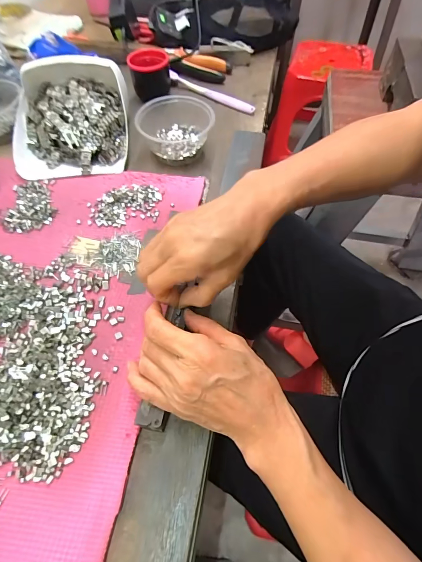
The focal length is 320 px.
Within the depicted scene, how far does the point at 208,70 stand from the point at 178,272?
500 millimetres

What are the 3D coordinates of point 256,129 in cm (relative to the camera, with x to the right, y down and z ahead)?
(7.1, -23.9, 50.4)

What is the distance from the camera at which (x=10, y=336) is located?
31.4 cm

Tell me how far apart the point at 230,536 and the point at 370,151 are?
2.993 ft

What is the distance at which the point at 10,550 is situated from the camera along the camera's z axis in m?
0.231

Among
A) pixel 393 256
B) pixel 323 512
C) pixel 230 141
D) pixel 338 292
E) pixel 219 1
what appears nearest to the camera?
pixel 323 512

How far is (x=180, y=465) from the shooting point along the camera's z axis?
10.61 inches

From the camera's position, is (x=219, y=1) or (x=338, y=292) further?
(x=219, y=1)

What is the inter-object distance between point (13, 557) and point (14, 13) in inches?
36.56

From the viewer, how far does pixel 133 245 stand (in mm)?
371

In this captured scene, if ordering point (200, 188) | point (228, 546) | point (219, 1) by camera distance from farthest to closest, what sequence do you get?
point (228, 546)
point (219, 1)
point (200, 188)

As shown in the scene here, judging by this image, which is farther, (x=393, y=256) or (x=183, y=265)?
(x=393, y=256)

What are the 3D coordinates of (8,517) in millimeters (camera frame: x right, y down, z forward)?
(-153, 179, 241)

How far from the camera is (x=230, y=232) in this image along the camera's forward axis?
250 millimetres

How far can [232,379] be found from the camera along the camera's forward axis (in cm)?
23.6

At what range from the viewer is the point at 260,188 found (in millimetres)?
266

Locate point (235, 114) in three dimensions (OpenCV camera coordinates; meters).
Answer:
(0.041, -0.274, 0.527)

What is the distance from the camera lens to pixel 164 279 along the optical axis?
0.259 metres

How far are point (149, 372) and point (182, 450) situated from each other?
7.7 cm

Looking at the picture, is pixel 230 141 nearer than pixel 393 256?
Yes

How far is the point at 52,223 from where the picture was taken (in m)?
0.392

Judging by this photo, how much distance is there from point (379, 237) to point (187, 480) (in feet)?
3.469

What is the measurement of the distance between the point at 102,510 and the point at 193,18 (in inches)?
31.09
